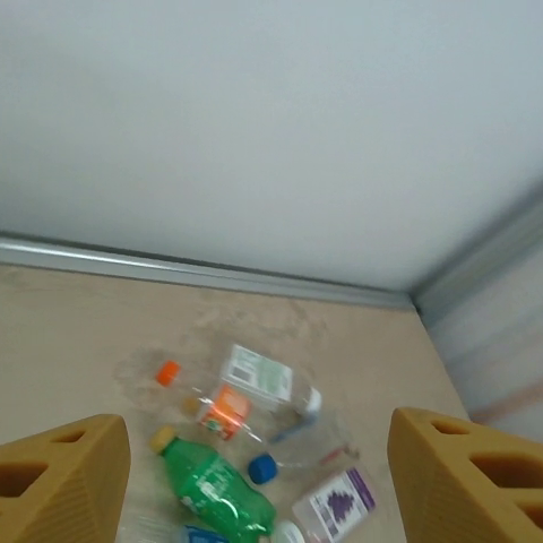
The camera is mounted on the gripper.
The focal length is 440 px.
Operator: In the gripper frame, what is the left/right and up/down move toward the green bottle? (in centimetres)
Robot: 4.9 to the left and 32.6 down
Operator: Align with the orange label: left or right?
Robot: left
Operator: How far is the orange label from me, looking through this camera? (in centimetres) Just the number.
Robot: 51.4
